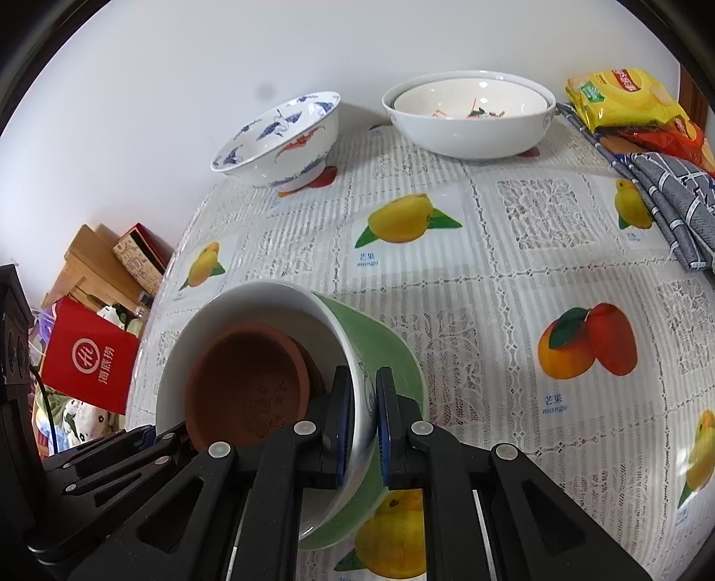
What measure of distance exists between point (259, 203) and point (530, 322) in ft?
1.092

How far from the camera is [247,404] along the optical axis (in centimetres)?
12.5

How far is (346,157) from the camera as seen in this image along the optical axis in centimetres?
32.4

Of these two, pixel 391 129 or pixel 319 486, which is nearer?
pixel 319 486

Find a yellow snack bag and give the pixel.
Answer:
[620, 96]

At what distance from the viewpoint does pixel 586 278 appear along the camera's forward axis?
6.03 inches

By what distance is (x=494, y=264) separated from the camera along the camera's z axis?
0.602 ft

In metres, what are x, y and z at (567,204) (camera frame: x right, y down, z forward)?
(0.183, -0.089, 0.184)

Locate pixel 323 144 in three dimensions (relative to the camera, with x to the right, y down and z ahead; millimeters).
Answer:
(-43, -174, 262)

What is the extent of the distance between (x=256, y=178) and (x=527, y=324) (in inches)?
11.40

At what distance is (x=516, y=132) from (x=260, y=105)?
360 mm

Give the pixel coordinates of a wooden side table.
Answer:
(89, 263)

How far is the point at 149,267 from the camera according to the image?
568 millimetres

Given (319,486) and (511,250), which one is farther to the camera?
(511,250)

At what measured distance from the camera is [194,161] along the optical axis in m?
0.394

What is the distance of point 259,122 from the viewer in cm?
32.1

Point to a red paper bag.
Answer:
(89, 357)

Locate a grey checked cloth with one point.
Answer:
[670, 197]

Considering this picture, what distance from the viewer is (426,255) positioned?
0.205 meters

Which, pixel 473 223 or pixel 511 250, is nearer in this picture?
pixel 511 250

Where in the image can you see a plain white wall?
[178, 66]

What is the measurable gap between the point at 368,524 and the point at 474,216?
238 mm
